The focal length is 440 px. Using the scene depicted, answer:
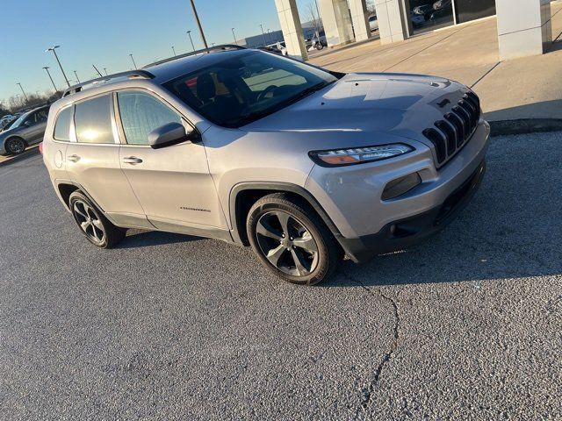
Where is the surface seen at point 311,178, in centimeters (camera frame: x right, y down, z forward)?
(19, -20, 279)

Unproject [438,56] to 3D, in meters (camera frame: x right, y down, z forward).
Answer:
(4.06, -3.97, 11.43)

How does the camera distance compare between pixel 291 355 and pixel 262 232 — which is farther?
pixel 262 232

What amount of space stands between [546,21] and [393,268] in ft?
24.1

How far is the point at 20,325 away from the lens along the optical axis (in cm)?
399

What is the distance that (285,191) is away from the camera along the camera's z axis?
3.03m

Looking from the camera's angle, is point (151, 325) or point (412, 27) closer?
point (151, 325)

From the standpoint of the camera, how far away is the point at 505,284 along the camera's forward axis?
2.79m

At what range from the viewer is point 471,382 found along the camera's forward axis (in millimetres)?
2193

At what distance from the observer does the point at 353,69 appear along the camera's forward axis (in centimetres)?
1367

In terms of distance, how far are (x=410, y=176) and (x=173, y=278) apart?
240cm

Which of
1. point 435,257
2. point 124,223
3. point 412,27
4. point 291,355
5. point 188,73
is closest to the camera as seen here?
point 291,355

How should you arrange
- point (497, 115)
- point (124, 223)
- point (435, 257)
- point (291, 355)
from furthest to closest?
point (497, 115), point (124, 223), point (435, 257), point (291, 355)

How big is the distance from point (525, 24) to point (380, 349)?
25.0 ft

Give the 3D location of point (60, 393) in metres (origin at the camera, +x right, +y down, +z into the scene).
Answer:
(-1.48, 1.23, 2.98)

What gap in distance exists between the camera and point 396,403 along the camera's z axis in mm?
2215

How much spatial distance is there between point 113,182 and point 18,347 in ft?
5.28

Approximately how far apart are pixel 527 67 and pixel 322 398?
7.19m

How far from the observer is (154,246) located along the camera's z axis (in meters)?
4.95

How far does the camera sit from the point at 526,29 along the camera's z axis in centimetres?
784

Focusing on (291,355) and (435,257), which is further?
(435,257)

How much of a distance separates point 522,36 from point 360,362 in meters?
7.71

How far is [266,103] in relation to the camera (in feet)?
12.0
